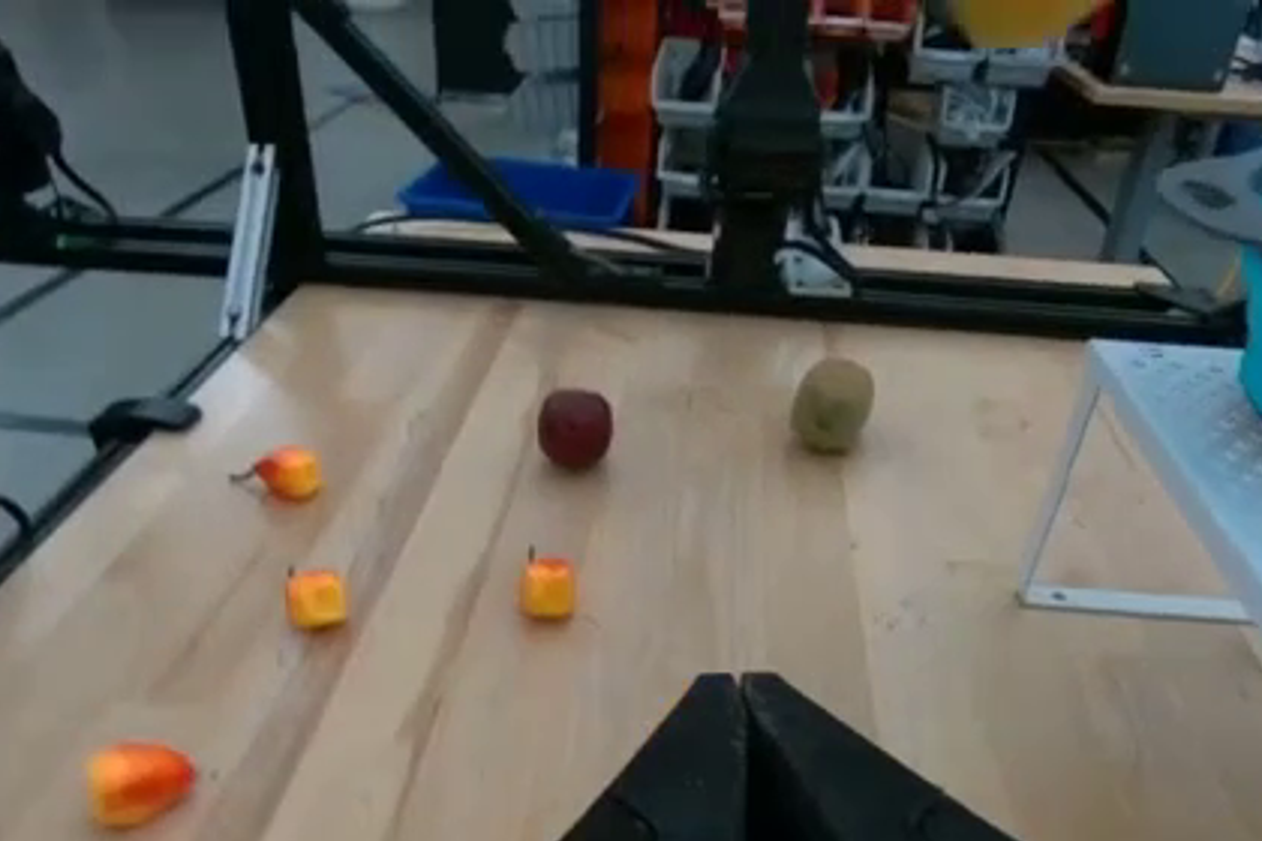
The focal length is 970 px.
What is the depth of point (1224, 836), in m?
0.38
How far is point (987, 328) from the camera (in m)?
0.76
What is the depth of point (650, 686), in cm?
43.0
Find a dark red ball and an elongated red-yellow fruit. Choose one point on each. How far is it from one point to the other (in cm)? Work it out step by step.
Dark red ball: at (578, 418), depth ≈ 55.1 cm
Elongated red-yellow fruit: at (136, 776), depth ≈ 35.2 cm
Difference across the image ≈ 21.6 cm
Depth difference = 55.1 − 35.2 = 19.9 cm
Distance = √(difference across the image² + depth difference²) = √(21.6² + 19.9²) = 29.4 cm
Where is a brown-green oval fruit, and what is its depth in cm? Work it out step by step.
Location: (836, 385)
Edges: (815, 448), (849, 361)
Size in the image = √((849 − 815)² + (448 − 361)²) = 93 px
Actual size ≈ 5.6 cm
Depth = focal length × actual size / size in the image = 970 × 5.6 / 93 = 58.4 cm
